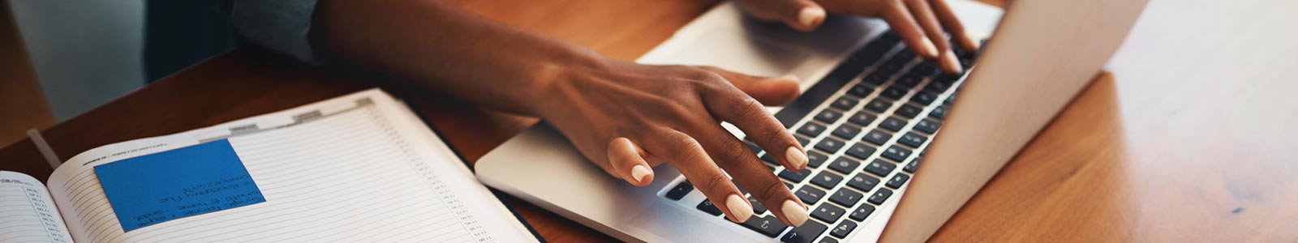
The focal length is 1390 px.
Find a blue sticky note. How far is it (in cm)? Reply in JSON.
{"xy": [177, 184], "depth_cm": 69.9}
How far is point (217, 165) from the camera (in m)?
0.720
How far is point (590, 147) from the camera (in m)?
0.758
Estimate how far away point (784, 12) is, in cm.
92.5
